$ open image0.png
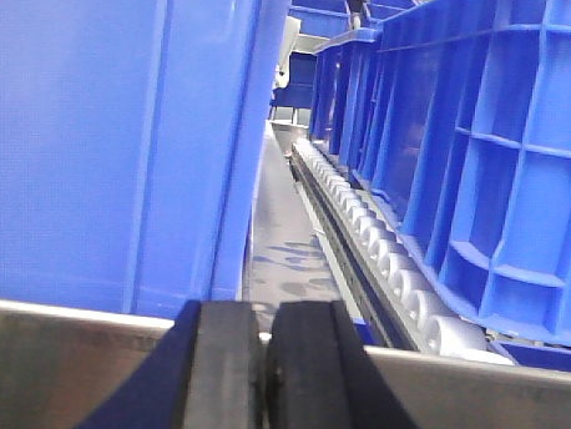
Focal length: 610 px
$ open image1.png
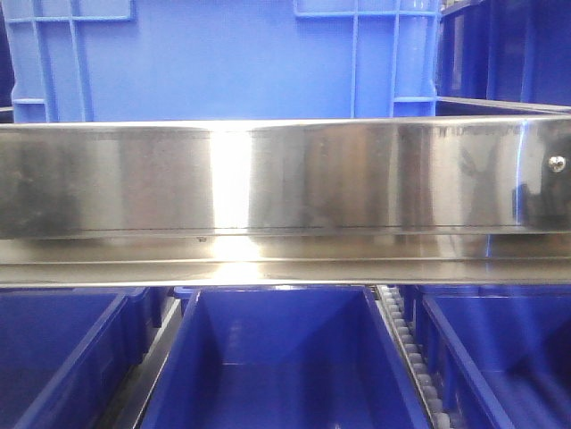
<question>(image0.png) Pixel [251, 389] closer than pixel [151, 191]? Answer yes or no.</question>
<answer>Yes.</answer>
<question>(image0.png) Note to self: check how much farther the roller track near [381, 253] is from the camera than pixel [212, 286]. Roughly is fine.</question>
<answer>19 cm.</answer>
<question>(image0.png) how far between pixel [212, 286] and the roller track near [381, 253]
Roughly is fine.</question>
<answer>21 cm.</answer>
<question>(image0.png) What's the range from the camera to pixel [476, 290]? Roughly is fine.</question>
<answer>28 cm.</answer>
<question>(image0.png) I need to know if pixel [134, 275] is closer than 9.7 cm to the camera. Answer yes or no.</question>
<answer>No.</answer>
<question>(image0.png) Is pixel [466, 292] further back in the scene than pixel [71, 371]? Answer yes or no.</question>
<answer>Yes.</answer>
